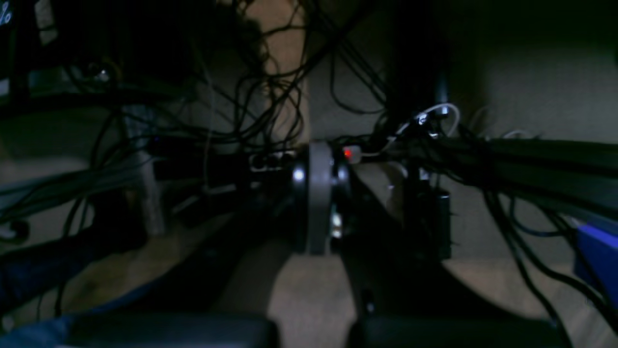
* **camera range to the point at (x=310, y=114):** 30.8in
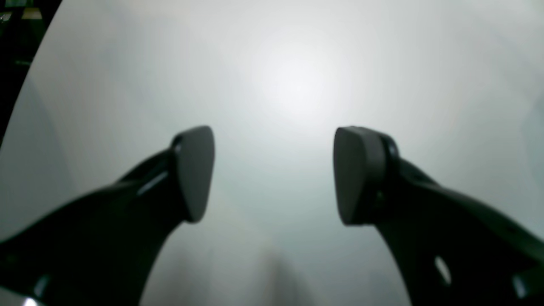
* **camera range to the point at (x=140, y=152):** 9.3in
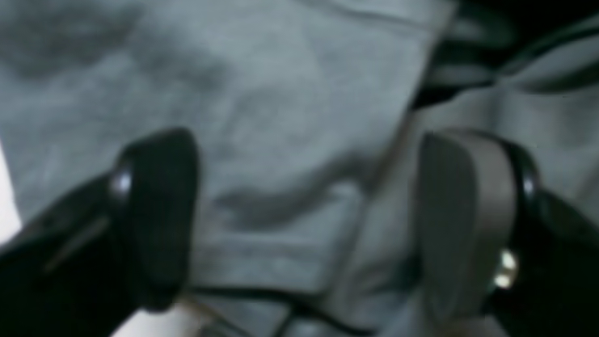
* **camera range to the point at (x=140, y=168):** 3.2in
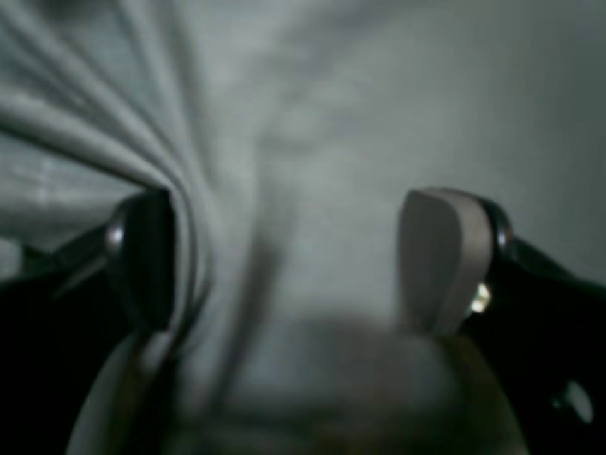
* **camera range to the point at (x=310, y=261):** 4.3in
